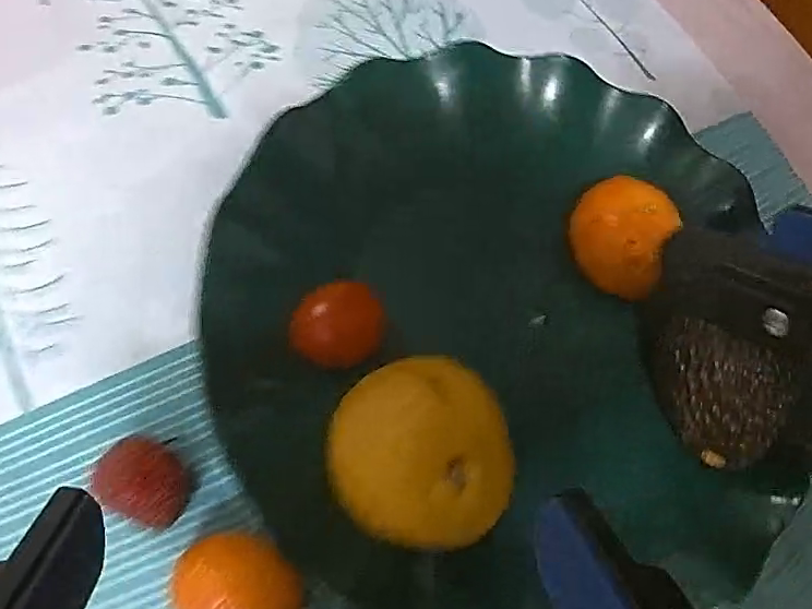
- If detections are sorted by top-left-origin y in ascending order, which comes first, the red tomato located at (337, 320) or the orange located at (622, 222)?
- the orange
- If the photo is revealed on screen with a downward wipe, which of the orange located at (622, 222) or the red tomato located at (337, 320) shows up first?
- the orange
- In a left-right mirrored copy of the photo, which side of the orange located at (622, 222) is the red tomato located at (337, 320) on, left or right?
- right
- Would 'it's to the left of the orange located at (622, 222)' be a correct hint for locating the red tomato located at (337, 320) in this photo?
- yes
